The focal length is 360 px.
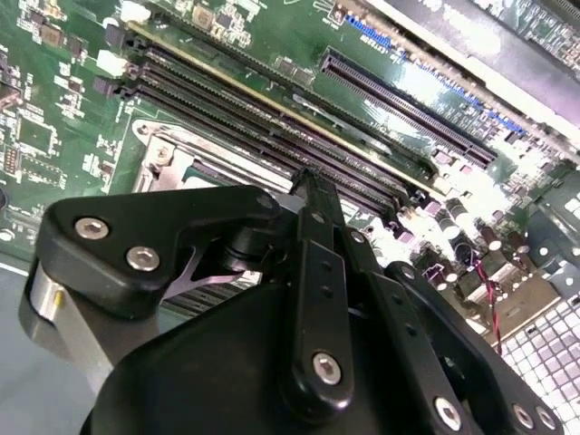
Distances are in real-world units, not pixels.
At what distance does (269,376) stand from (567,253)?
0.178 meters

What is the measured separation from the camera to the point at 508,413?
0.076 meters

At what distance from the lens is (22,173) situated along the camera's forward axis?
0.185 metres

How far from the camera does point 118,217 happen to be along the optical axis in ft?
0.254

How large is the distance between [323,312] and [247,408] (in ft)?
0.081

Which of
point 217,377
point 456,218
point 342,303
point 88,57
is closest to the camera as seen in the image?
point 217,377

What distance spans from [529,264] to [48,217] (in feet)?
0.717

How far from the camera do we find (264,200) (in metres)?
0.116

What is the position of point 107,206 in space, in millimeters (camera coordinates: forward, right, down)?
(79, -40, -2)

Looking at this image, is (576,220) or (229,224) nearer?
(229,224)

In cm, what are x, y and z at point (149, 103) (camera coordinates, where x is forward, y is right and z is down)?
(16.2, -6.3, -5.0)

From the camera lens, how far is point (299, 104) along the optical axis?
0.446ft

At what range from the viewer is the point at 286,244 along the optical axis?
11.0 centimetres

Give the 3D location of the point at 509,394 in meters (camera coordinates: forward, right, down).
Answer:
(0.082, 0.051, 0.042)

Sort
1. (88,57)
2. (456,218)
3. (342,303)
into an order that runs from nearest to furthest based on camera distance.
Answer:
(342,303) → (88,57) → (456,218)

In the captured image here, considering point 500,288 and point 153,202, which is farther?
point 500,288

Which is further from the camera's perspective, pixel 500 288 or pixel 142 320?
pixel 500 288

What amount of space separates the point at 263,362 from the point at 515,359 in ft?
0.562

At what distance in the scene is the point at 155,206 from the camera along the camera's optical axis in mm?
87

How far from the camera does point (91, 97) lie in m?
0.161

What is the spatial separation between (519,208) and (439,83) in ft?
0.281

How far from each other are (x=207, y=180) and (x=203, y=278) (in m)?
0.083

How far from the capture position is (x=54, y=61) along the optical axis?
0.502ft
